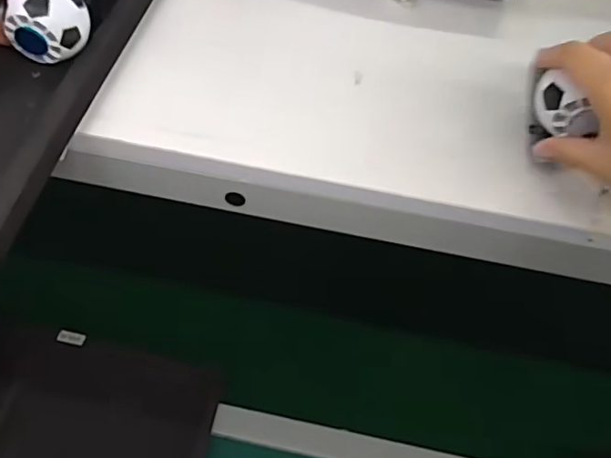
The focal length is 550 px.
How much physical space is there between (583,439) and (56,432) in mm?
699

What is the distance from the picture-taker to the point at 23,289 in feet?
2.659

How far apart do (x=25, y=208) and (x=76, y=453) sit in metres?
0.538

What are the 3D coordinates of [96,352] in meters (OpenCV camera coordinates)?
(-0.317, 0.182, 0.825)

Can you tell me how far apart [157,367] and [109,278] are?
153mm

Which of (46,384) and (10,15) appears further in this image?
(46,384)

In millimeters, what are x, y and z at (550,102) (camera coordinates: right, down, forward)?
(165, -89, 383)

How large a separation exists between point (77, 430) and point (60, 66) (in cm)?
55.7

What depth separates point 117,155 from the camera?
0.423m

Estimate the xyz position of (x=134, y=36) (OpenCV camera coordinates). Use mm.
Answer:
(-161, -180, 483)

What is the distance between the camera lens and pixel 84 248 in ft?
2.712

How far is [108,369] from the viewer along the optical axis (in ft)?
2.692

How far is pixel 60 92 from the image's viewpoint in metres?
0.394

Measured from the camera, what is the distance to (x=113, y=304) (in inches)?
33.14

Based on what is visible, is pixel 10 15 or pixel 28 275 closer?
pixel 10 15

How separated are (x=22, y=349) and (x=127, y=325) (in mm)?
154

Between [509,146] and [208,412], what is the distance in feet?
1.858

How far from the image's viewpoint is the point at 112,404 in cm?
80.0

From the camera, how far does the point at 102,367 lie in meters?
0.819

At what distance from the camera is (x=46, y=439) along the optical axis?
760mm
